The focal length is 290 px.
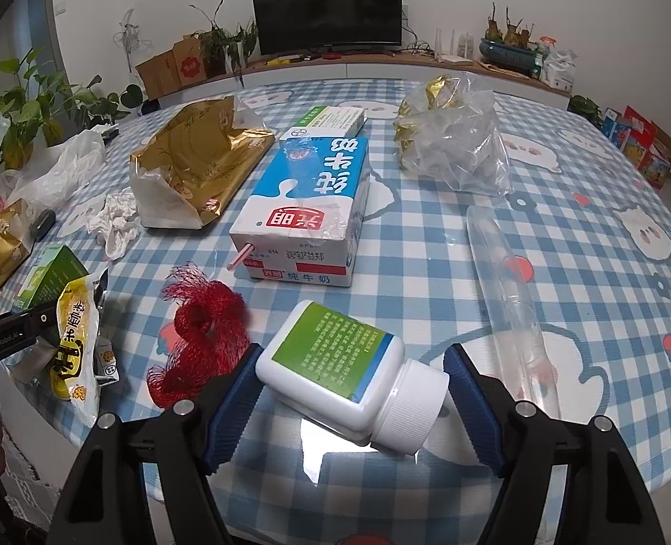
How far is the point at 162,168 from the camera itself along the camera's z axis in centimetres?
18.0

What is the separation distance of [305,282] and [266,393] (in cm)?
6.8

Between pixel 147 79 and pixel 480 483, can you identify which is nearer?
pixel 480 483

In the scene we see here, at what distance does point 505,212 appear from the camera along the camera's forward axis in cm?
20.1

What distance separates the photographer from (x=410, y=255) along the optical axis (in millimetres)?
181

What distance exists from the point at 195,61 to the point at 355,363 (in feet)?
5.537

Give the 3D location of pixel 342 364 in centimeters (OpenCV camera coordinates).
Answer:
(0.2, 3.2, 9.9)

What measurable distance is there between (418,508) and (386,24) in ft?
5.233

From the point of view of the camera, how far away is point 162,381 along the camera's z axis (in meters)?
0.123

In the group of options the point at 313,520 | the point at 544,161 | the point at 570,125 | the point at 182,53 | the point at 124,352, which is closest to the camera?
the point at 313,520

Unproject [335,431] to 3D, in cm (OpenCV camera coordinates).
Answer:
(-0.1, 7.2, 12.0)

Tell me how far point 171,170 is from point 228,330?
0.142 m

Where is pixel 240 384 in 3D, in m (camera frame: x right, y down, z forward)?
(-0.032, 0.037, 0.089)

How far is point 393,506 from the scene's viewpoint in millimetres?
95

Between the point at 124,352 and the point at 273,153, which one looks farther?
the point at 273,153

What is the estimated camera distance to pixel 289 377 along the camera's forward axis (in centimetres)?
9.7

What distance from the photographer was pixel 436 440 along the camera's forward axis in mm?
112

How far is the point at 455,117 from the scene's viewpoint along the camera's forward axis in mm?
182

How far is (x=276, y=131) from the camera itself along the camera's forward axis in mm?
322

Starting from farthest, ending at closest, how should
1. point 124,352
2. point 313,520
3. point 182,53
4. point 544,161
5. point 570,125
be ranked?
point 182,53 → point 570,125 → point 544,161 → point 124,352 → point 313,520

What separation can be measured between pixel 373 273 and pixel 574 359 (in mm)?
135

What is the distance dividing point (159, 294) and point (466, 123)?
0.252 meters

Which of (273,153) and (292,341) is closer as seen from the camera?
(292,341)
